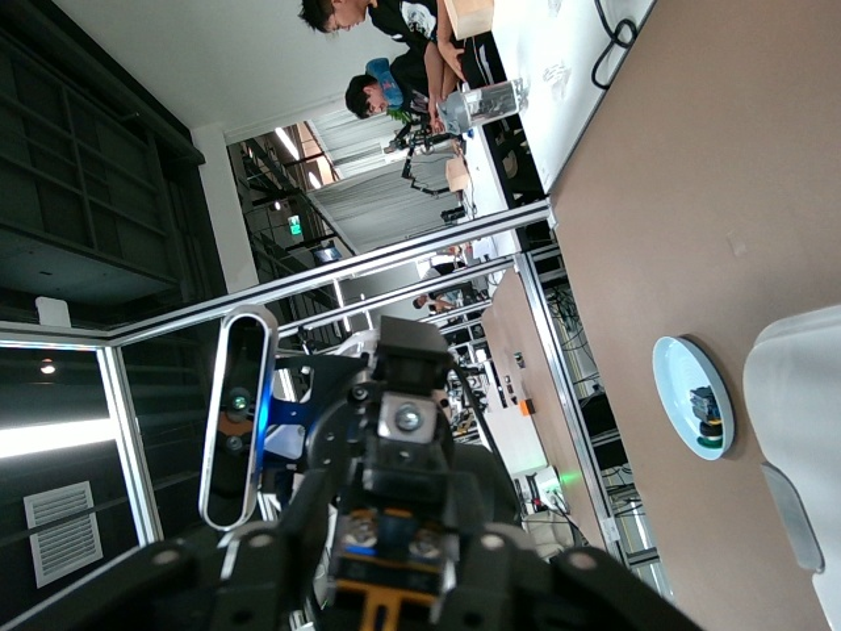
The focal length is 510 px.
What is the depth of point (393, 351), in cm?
18.3
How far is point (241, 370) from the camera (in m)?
0.265
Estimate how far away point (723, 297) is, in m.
0.600
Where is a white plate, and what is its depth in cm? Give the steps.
Location: (685, 368)
Opposite edges: (664, 337), (722, 453)
Span in the image = sqrt((722 - 664)^2 + (453 - 337)^2) = 130 px
Real span: about 17.3 cm
Depth = focal length * real span / span in the image = 510 * 17.3 / 130 = 67.9 cm
